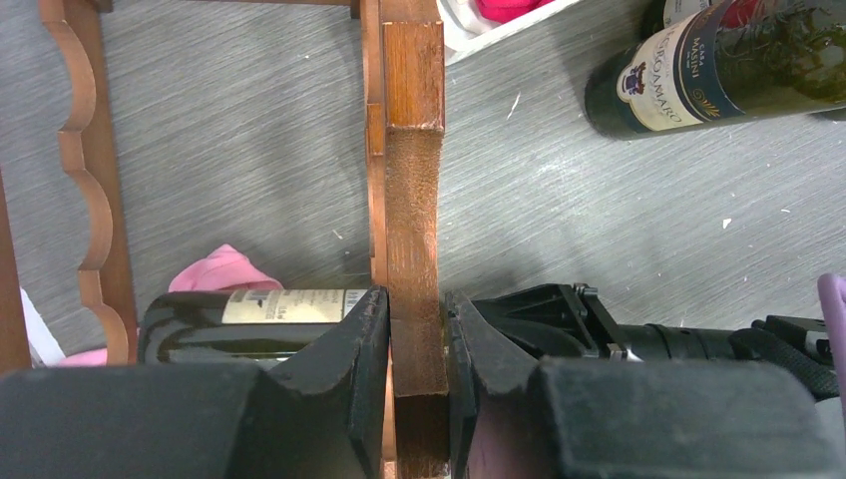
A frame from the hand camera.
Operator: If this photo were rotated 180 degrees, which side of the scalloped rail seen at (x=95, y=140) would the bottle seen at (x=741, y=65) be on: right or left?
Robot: left
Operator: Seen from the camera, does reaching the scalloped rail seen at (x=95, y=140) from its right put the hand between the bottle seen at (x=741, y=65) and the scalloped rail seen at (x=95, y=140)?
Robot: yes
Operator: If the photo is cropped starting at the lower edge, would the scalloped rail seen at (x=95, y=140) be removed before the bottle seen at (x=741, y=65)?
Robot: yes
